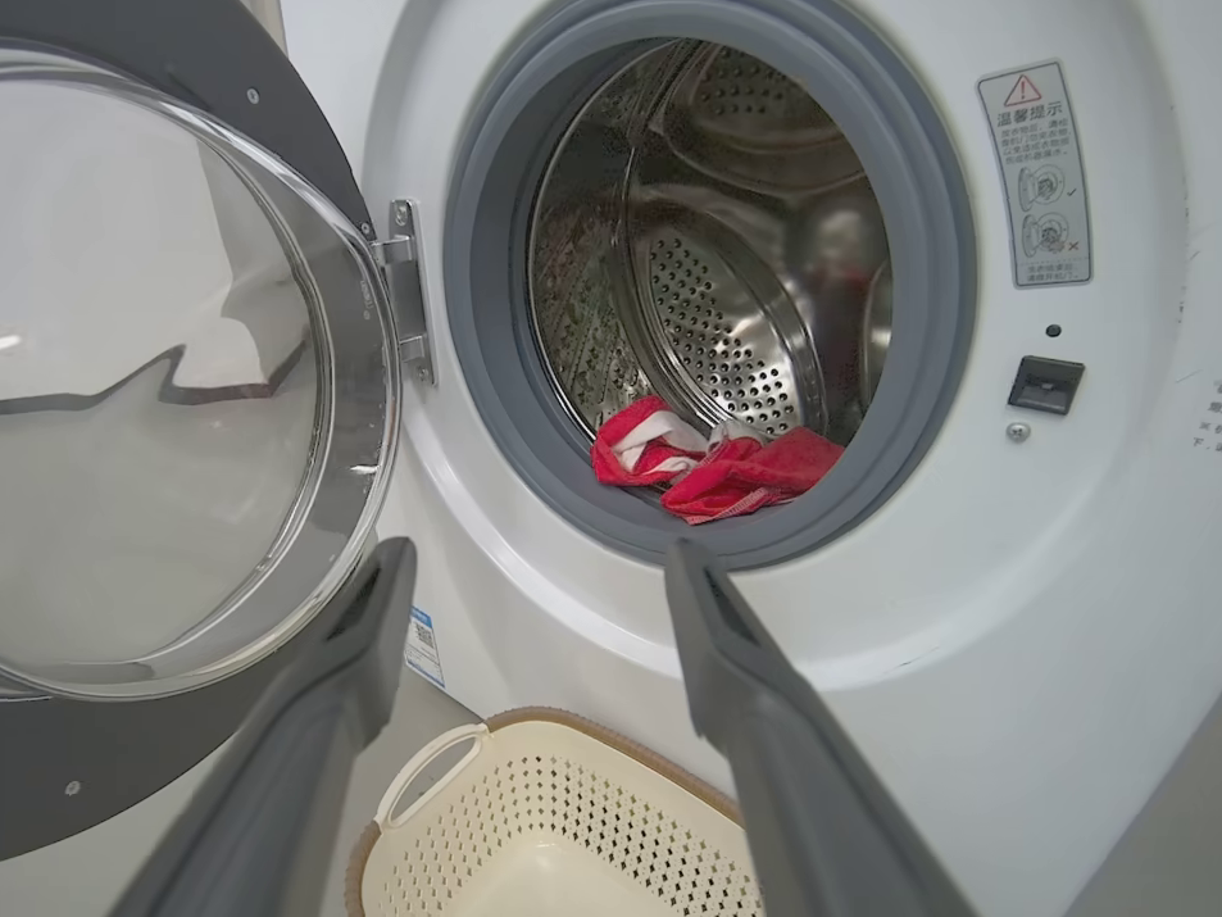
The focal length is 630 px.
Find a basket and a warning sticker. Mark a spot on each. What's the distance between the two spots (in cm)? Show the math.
Basket: at (563, 825), depth ~ 58.8 cm
Warning sticker: at (1025, 94), depth ~ 22.8 cm
Offset in the image plane ~ 48.0 cm
Depth offset = 58.8 - 22.8 = 36.0 cm
Straight-line distance = sqrt(offset in the image plane**2 + depth offset**2) = sqrt(48.0**2 + 36.0**2) = 60.0 cm
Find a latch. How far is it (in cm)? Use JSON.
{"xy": [398, 252], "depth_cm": 47.8}
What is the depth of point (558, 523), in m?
0.507
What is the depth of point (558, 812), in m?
0.586
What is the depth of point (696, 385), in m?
0.791
